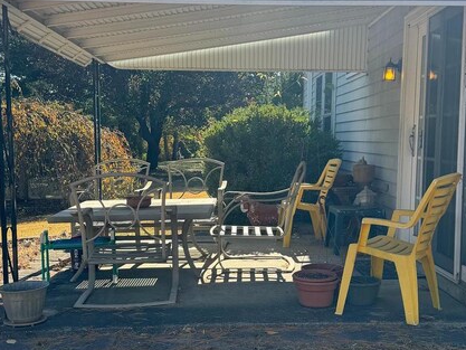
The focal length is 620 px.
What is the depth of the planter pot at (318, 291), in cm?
458.2
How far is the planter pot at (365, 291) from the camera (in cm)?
466.8
